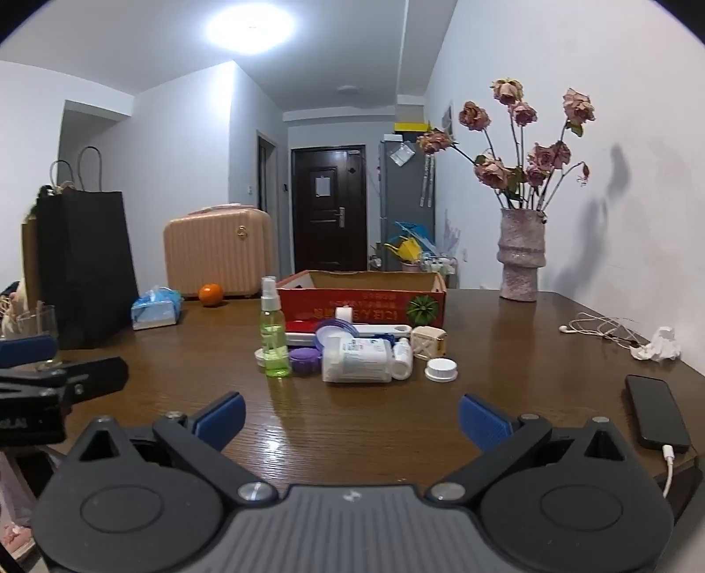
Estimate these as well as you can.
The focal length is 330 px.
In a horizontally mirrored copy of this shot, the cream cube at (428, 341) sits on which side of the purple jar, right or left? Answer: Left
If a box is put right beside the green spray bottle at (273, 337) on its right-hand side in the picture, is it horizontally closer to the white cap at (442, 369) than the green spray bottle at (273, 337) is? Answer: Yes
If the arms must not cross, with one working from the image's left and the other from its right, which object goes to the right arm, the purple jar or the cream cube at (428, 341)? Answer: The cream cube
